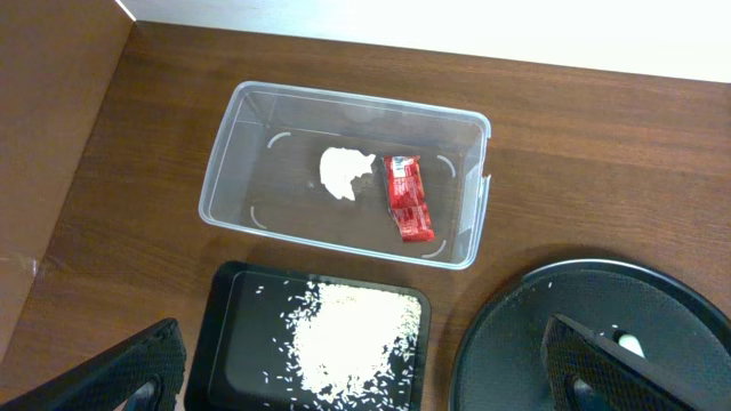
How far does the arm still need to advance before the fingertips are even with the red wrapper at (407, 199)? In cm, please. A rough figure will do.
38 cm.
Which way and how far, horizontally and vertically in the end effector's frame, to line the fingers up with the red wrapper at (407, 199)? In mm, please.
Right 53 mm / down 139 mm.
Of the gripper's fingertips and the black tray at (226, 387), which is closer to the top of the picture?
The gripper's fingertips.
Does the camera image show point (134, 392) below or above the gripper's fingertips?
Below.
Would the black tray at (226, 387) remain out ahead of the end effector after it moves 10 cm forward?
Yep.
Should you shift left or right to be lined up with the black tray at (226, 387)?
Left.
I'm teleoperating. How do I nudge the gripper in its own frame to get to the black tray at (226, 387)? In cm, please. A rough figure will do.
Left 18 cm / down 33 cm / forward 24 cm.
